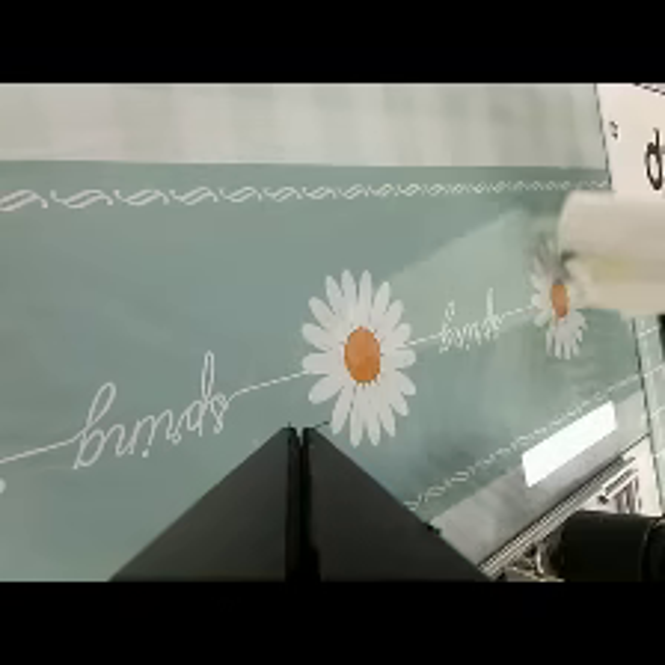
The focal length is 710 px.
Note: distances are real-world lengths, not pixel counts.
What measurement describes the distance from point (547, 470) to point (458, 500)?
150mm

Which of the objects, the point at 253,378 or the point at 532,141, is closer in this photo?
the point at 253,378

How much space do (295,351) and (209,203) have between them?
104mm

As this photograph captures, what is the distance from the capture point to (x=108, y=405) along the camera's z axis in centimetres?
34.6

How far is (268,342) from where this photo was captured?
42.5 centimetres

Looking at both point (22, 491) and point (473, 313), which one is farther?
point (473, 313)

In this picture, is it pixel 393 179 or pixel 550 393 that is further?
pixel 550 393

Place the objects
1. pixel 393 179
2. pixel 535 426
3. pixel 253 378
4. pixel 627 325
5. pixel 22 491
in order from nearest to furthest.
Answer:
pixel 22 491 < pixel 253 378 < pixel 393 179 < pixel 535 426 < pixel 627 325

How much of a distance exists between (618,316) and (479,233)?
296 millimetres

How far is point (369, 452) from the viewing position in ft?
1.58

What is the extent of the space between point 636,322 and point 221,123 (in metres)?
0.63

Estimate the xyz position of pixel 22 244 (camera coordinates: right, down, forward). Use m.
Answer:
(-0.130, -0.045, 0.322)

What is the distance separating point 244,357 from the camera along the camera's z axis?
1.346 ft

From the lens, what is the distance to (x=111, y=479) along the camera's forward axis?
13.52 inches

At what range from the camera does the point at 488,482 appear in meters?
0.58

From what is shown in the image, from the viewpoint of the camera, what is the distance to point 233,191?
0.41 metres

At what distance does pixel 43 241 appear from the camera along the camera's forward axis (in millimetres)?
329

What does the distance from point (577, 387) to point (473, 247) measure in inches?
8.53

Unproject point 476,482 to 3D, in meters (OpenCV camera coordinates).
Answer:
(0.134, 0.111, 0.572)

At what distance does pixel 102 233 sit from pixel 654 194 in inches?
32.22

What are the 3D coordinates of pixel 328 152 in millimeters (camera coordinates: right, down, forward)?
(12, -128, 478)

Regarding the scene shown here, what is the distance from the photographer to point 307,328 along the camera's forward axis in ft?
1.48

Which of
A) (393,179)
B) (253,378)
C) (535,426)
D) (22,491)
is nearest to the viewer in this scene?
(22,491)
